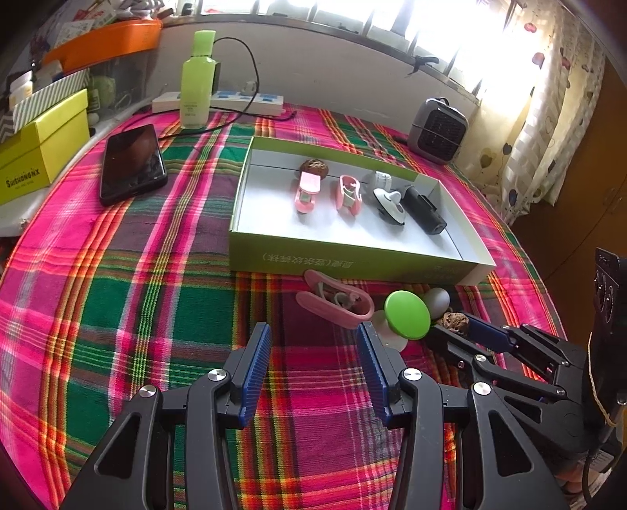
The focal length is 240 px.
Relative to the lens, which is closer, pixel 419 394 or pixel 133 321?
pixel 419 394

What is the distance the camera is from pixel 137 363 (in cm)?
10.2

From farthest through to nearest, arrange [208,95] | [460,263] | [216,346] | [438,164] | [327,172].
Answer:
[438,164] > [208,95] > [327,172] > [460,263] > [216,346]

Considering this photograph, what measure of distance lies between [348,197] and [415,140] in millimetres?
320

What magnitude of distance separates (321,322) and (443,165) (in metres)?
0.49

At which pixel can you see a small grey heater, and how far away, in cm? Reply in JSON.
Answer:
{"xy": [439, 132], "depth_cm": 38.5}

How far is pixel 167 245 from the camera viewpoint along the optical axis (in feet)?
0.51

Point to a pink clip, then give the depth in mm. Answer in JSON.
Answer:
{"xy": [333, 300], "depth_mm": 150}

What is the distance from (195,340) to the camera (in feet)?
0.40

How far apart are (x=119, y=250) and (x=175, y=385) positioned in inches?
4.39

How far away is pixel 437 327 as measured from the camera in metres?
0.14

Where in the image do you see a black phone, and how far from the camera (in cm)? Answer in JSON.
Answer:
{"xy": [131, 167], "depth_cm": 18.3}

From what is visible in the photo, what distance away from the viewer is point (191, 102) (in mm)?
245

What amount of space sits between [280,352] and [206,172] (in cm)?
18.8

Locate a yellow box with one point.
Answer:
(39,151)

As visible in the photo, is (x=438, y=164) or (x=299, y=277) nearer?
(x=299, y=277)

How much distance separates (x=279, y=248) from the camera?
0.461ft

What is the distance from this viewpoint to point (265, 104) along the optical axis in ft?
1.14

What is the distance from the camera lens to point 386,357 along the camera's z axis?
0.09 m

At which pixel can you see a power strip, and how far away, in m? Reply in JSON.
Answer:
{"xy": [231, 102], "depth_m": 0.332}

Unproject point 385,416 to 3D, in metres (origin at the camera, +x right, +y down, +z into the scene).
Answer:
(0.023, 0.048, 0.064)

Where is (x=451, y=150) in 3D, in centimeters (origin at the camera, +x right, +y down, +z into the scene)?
(29.2, -24.5, 40.7)

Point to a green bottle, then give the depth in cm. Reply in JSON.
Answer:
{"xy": [198, 81], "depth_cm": 22.6}
